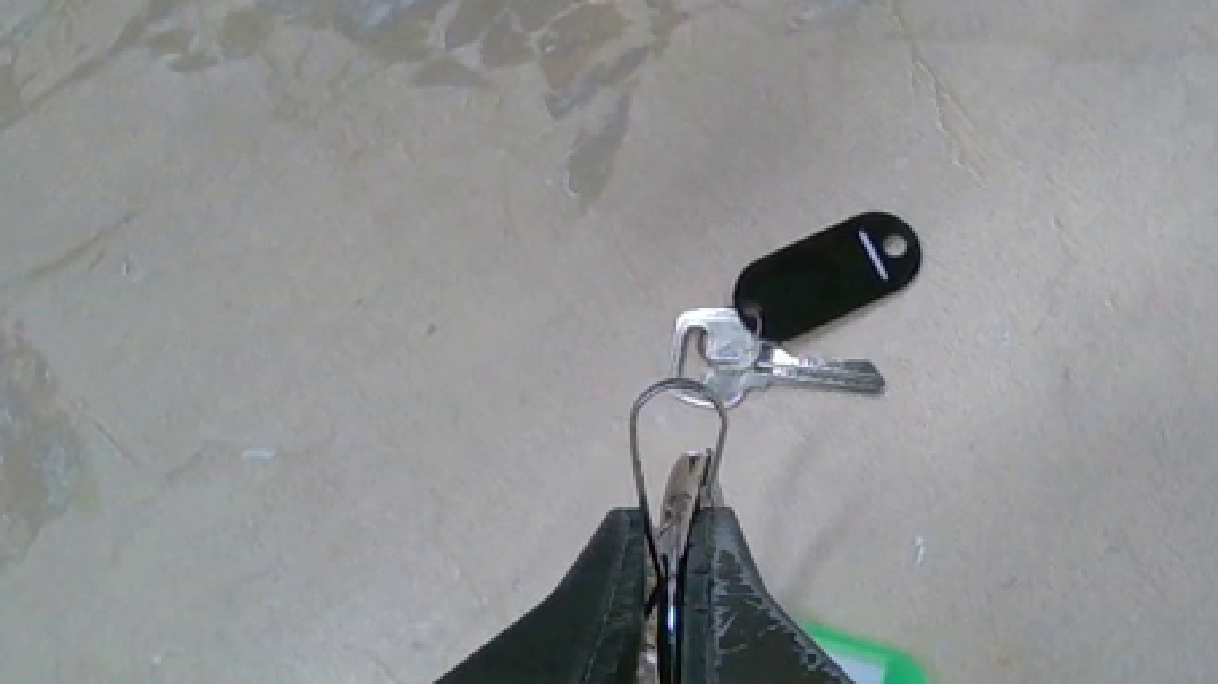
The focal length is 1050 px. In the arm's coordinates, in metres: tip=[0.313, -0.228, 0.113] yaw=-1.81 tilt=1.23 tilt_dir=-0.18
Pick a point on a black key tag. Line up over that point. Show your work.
Black key tag: at (806, 285)
Going straight down, the gripper lands at: (762, 632)
Gap right in the picture ≈ 0.013 m
Gap up in the picture ≈ 0.082 m
Picture right, in the arm's axes = (cos(yaw), sin(yaw)) = (cos(-1.81), sin(-1.81)) = (-0.237, -0.972)
Picture up, in the arm's axes = (-sin(yaw), cos(yaw)) = (0.972, -0.237)
Move = gap right × picture right + gap up × picture up = 0.013 × (-0.237, -0.972) + 0.082 × (0.972, -0.237) = (0.077, -0.032) m
New position = tip + move = (0.313, -0.228) + (0.077, -0.032) = (0.390, -0.260) m
Length of the move = √(0.077² + (-0.032)²) = 0.083 m
Lined up before moving (within 0.02 m)? 0.083 ≥ 0.02, so no
